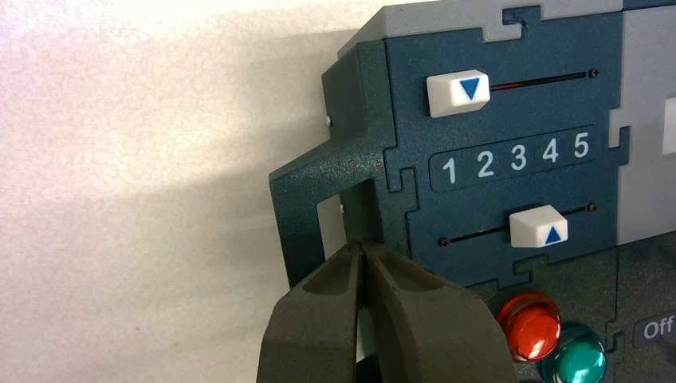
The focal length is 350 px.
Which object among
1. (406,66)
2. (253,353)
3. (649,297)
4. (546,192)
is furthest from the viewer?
(253,353)

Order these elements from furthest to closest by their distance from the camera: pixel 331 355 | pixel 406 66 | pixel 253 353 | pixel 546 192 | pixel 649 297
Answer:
pixel 253 353 → pixel 649 297 → pixel 546 192 → pixel 406 66 → pixel 331 355

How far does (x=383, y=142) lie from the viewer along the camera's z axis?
0.110 meters

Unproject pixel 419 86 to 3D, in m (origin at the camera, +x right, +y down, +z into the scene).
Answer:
(0.026, -0.034, 0.109)

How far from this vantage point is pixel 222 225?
18.4cm

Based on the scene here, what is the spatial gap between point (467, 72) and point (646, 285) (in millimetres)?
126

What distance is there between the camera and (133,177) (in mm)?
170

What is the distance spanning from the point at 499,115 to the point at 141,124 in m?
0.157

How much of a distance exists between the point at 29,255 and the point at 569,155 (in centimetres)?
24.4

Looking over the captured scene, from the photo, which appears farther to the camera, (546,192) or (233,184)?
(233,184)

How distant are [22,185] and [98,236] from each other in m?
0.039

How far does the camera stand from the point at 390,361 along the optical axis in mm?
102

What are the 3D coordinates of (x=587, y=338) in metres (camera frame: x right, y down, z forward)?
(0.105, 0.061, 0.144)

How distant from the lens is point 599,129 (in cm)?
12.6

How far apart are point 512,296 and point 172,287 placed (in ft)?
0.546

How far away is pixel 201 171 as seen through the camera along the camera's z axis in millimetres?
176

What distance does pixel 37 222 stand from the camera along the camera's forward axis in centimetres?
16.5

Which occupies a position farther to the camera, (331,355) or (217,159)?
(217,159)

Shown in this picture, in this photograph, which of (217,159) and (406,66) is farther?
(217,159)

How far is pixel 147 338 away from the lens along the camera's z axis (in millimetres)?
189

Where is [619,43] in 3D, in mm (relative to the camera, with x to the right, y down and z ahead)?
(100, -53, 121)

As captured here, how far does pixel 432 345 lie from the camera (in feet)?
0.227

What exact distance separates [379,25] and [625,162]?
10.8cm
